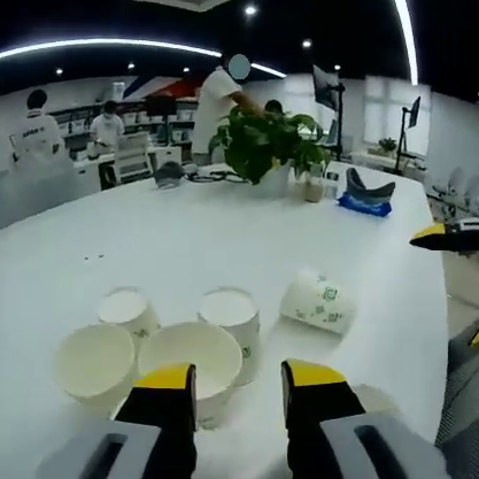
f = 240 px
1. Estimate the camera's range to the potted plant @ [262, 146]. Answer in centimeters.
65.6 cm.
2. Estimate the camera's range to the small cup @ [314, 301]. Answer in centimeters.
26.1 cm.
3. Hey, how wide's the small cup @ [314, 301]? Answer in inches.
2.2 in.
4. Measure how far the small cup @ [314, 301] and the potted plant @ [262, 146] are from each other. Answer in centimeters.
53.3 cm.
